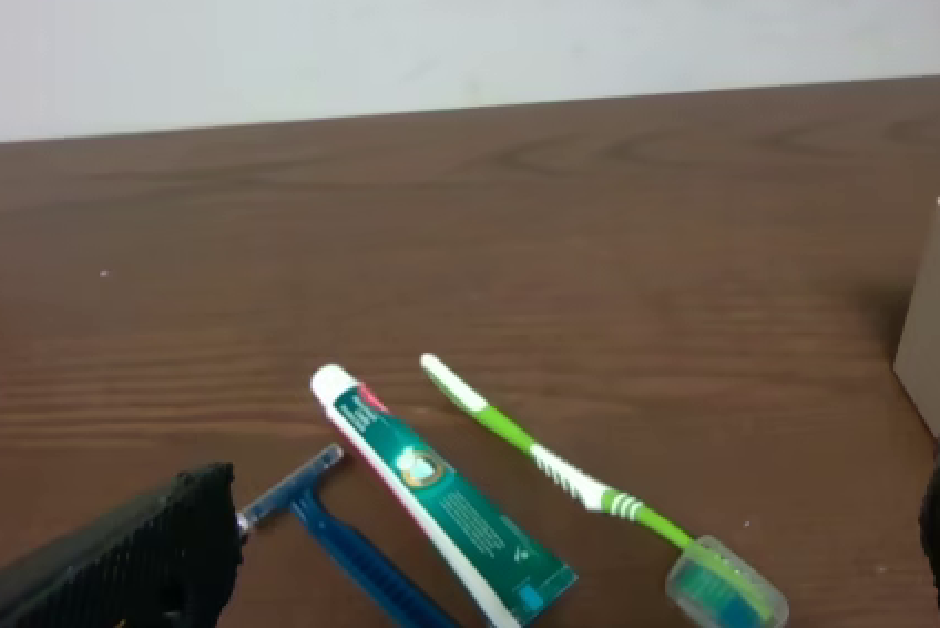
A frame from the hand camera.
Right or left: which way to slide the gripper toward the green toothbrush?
right
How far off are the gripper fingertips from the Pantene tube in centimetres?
17.6
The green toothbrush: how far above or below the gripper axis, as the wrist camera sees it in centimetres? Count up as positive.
-13.7
